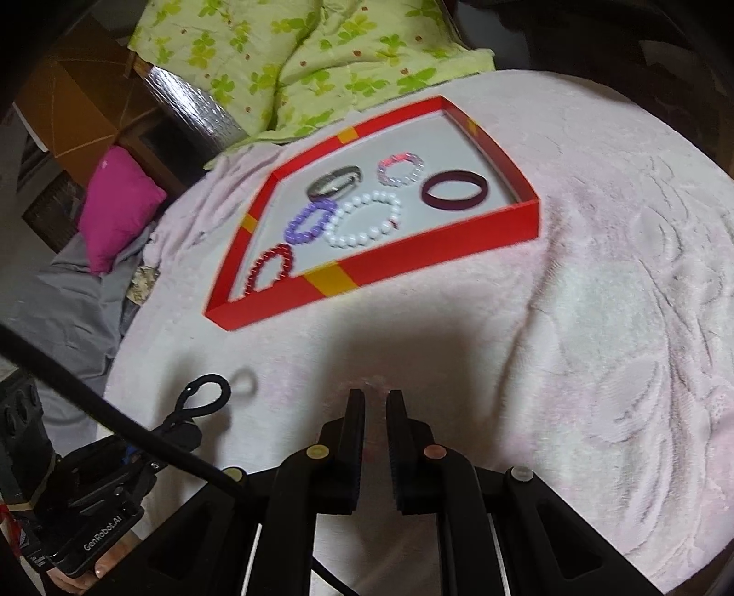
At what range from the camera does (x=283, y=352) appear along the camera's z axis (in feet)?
0.63

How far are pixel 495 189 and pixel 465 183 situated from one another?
27 millimetres

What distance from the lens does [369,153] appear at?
0.31 meters

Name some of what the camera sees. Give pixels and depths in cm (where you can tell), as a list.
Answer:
- dark maroon bangle (454, 189)
- magenta cushion (119, 201)
- red tray (440, 245): 15.9 cm

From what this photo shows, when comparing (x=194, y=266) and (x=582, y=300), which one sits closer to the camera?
(x=582, y=300)

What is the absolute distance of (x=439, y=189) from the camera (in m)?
0.21

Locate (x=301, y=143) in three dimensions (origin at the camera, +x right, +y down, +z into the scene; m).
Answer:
(-0.142, -0.339, 0.537)

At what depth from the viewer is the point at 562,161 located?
0.18m

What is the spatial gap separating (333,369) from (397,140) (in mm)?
273

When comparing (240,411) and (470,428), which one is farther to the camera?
(240,411)

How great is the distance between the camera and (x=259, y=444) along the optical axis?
0.516 feet

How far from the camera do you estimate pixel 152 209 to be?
657mm

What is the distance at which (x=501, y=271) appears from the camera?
150mm

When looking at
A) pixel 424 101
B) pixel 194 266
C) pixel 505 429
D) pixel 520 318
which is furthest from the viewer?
pixel 194 266

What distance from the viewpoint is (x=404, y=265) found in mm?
172

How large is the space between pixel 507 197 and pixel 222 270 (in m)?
0.26

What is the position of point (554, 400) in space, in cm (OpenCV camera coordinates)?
(8.3, 4.3, 9.9)

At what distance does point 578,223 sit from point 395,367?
5.98 inches
